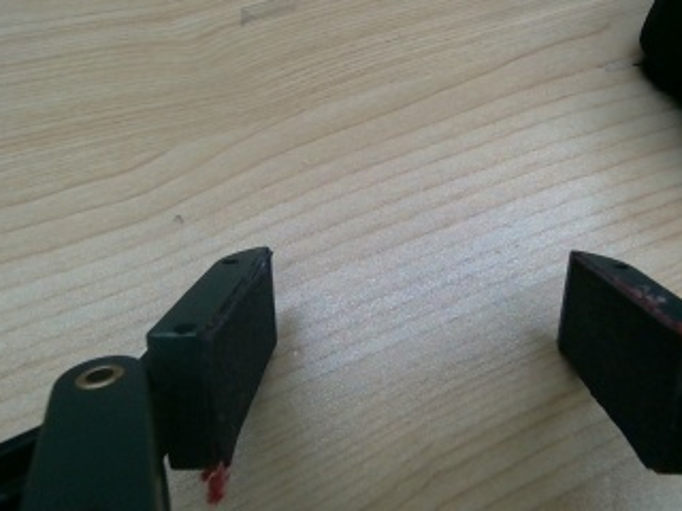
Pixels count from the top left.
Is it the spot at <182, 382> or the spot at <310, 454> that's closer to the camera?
the spot at <182, 382>
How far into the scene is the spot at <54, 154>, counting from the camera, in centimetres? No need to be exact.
roughly 14 centimetres
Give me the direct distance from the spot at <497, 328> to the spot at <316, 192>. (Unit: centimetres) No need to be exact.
roughly 6 centimetres
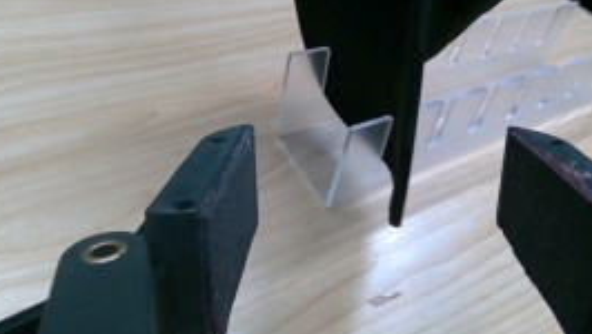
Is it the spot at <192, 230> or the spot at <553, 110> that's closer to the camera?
the spot at <192, 230>
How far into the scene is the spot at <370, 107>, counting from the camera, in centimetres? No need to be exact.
roughly 27 centimetres
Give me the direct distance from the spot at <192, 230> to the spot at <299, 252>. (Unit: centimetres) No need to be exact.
roughly 20 centimetres
